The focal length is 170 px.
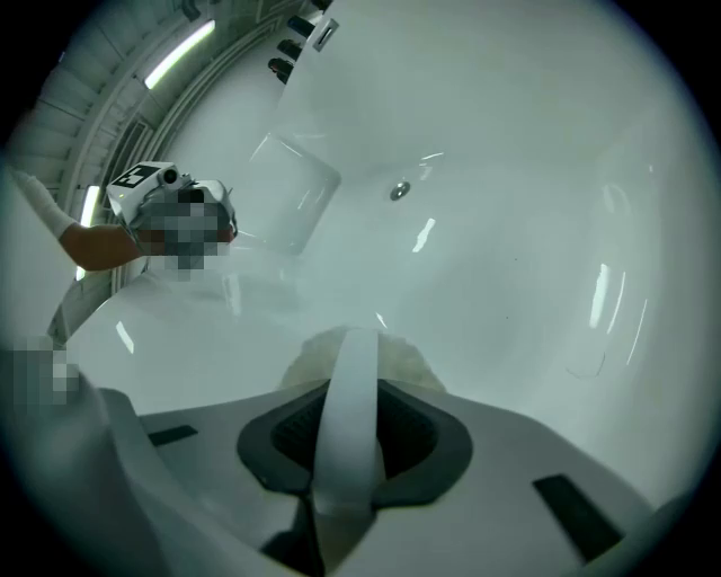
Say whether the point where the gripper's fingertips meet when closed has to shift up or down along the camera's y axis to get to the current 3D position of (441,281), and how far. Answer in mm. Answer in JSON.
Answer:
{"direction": "up", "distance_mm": 77}

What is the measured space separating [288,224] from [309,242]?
6.60 inches

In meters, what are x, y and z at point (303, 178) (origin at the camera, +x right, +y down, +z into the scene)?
(-0.296, -0.601, 0.757)

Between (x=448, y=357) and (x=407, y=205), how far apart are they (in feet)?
1.187

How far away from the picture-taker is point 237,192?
0.699 metres

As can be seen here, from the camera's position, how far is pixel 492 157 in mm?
245

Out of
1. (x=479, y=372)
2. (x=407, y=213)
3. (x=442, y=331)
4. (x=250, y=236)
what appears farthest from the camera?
(x=250, y=236)

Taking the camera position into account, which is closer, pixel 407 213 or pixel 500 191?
pixel 500 191

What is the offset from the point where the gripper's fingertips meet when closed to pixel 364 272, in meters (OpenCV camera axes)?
(0.016, -0.112, 0.331)

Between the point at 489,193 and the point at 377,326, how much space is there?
13.58 inches

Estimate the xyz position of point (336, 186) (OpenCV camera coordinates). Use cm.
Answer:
(-12.1, -53.2, 74.9)

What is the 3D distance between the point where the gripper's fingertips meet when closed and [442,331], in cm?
20.1

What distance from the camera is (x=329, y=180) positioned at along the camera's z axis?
0.764m

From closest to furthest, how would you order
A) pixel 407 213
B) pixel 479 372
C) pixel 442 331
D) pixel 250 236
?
pixel 479 372, pixel 442 331, pixel 407 213, pixel 250 236

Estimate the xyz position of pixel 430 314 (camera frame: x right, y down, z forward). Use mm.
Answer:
(119, 34, 278)

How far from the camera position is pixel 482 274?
0.233 meters

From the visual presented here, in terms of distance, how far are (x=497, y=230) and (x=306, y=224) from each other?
2.616ft

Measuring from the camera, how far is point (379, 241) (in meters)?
0.433

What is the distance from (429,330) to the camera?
10.63 inches

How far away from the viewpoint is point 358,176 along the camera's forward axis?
0.627 metres

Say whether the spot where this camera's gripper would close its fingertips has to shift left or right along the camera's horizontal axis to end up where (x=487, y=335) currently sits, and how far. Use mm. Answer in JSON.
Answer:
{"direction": "right", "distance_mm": 184}

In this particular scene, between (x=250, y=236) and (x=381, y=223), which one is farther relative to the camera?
(x=250, y=236)

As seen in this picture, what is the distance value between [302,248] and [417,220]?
615 millimetres

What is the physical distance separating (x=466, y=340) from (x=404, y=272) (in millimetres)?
180

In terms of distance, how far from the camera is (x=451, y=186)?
0.315 metres

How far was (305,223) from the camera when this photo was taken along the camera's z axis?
0.803m
